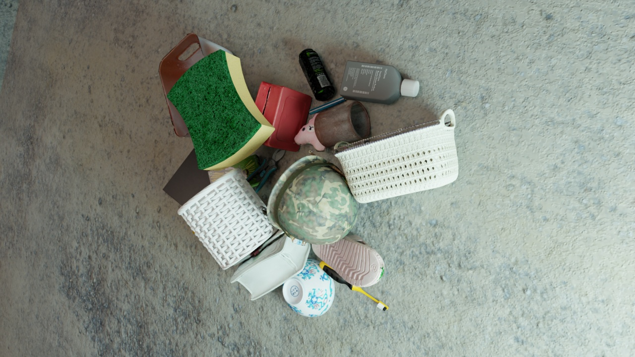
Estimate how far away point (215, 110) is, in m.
1.077
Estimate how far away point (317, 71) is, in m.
1.117
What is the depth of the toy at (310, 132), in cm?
113.9
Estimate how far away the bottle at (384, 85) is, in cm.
103.5
